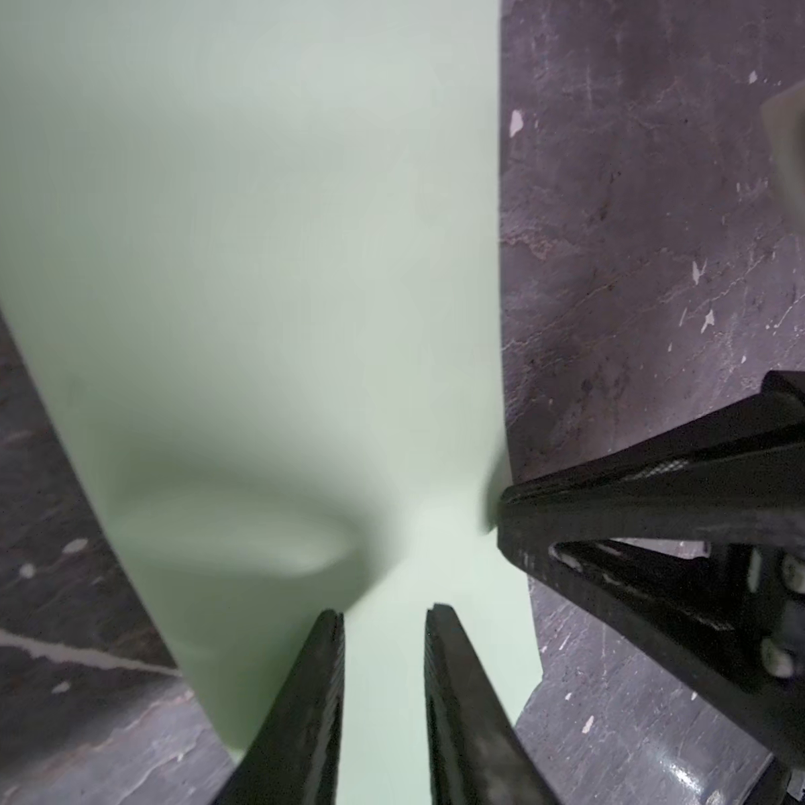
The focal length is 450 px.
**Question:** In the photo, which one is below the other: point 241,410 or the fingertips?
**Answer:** In the photo, the fingertips are below point 241,410.

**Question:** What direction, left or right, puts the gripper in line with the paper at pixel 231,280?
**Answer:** Left, as far as I can tell.

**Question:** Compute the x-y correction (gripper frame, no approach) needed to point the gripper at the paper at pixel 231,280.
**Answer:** You'd move 3 cm to the left and 7 cm up.

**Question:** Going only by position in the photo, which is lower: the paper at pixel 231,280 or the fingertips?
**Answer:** The fingertips are lower in the photo.

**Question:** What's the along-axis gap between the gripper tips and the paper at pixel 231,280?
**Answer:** Estimated 2 cm.

